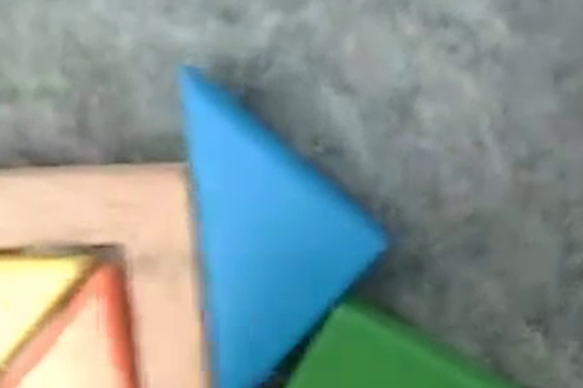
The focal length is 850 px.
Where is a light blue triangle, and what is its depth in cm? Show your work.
Location: (263, 246)
Opposite edges: (197, 243), (375, 224)
Span in the image = √((375 - 197)² + (243 - 224)²) = 179 px
Physical span ≈ 2.4 cm
Depth = focal length × physical span / span in the image = 850 × 2.4 / 179 = 11.4 cm
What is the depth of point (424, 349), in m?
0.121
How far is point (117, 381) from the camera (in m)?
0.121
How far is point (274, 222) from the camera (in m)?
0.115
